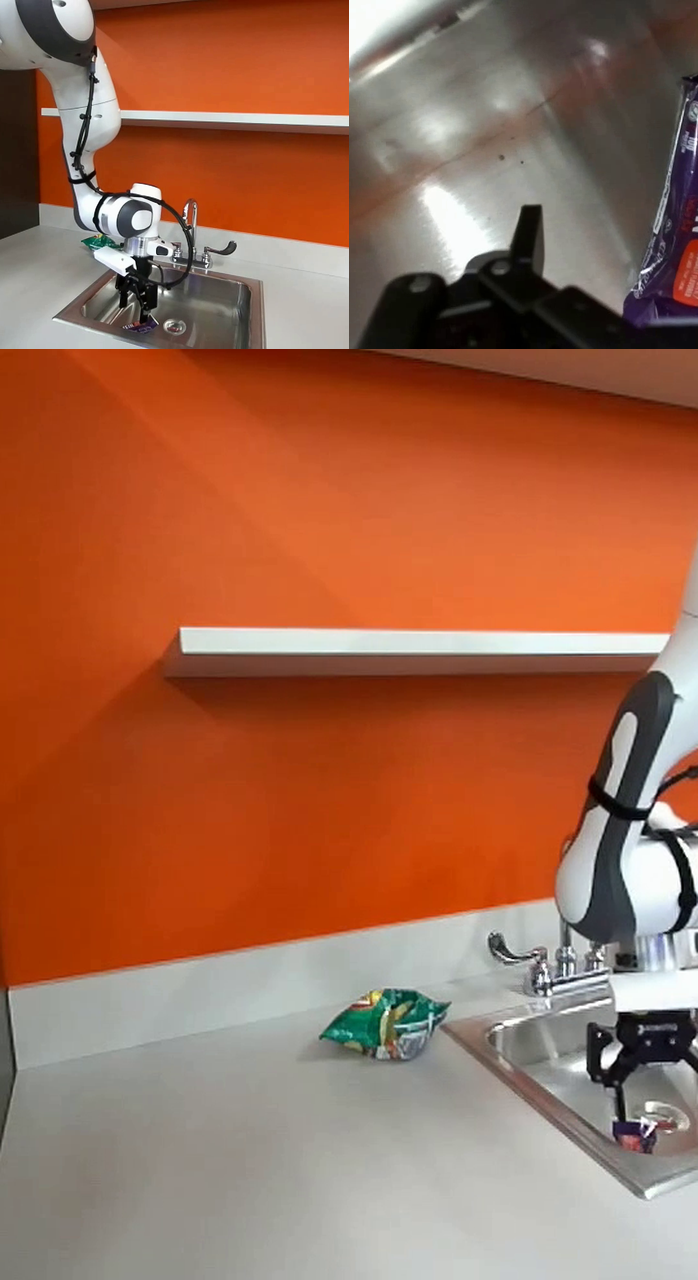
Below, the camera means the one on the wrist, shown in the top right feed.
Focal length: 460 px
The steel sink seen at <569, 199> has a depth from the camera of 9.2 inches.
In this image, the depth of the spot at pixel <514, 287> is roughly 4.2 inches.
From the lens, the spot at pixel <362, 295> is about 10.6 inches away.
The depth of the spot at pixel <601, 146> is 8.9 inches.
